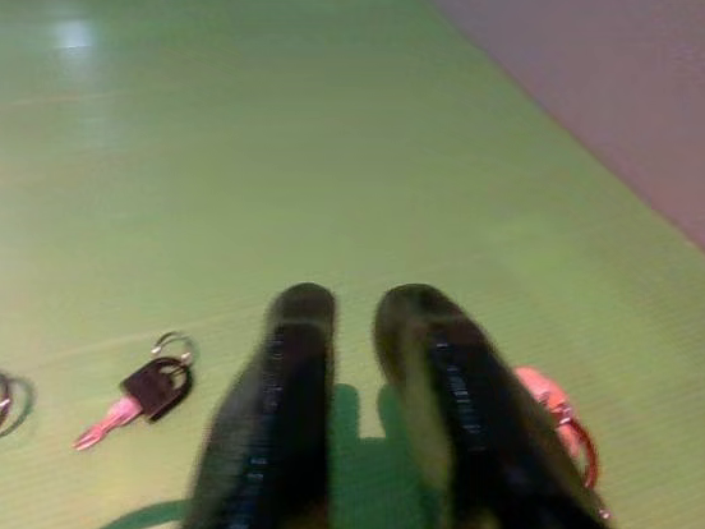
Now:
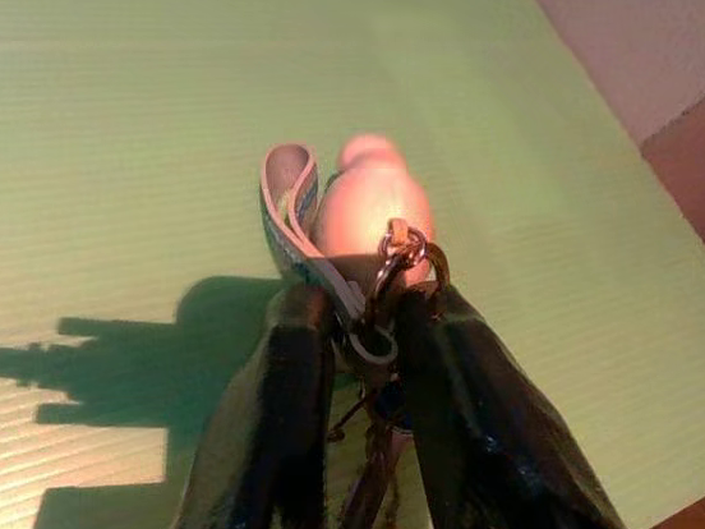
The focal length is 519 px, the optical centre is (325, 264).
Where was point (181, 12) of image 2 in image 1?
[347, 262]
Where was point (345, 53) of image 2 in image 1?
[470, 267]
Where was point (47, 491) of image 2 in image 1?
out of view
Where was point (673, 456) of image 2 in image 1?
out of view
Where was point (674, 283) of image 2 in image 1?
out of view
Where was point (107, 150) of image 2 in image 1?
hidden
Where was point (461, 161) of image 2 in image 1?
[586, 341]
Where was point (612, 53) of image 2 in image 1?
[703, 218]
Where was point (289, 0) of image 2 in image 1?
[420, 234]
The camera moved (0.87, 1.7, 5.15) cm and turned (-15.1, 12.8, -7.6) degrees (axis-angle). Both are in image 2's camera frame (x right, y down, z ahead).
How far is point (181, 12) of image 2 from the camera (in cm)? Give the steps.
Same point in image 1: (347, 262)
Lens distortion: small
With the camera's turn undone = (347, 262) rotated by (15.1, -12.8, 7.6) degrees = (238, 116)
Shift in y = 116 - 12 = 104 px
Pixels from centre = 116 - 264 = -148 px
Depth = (focal length · move down - pixels from centre · move ahead) / shift = (519 · 1.7 - (-148) · 5.15) / 104 = (882.3 - (-762.2)) / 104 = 1644.5 / 104 = 15.8 cm
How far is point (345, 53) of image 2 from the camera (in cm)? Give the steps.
Same point in image 1: (470, 267)
Lens distortion: small
With the camera's turn undone = (470, 267) rotated by (15.1, -12.8, 7.6) degrees = (360, 141)
Shift in y = 141 - 53 = 88 px
Pixels from centre = 141 - 264 = -123 px
Depth = (focal length · move down - pixels from centre · move ahead) / shift = (519 · 1.7 - (-123) · 5.15) / 88 = (882.3 - (-633.45)) / 88 = 1515.75 / 88 = 17.2 cm
